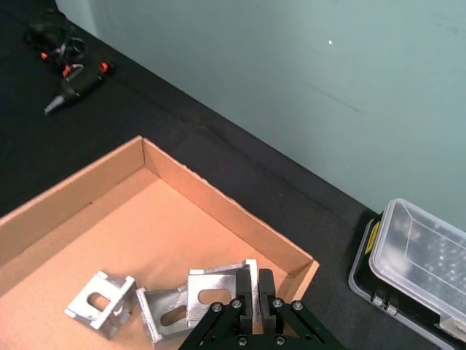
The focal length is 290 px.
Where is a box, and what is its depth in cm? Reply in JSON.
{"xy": [408, 270], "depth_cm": 22.9}
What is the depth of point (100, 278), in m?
0.218
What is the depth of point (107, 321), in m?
0.176
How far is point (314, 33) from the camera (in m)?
0.511
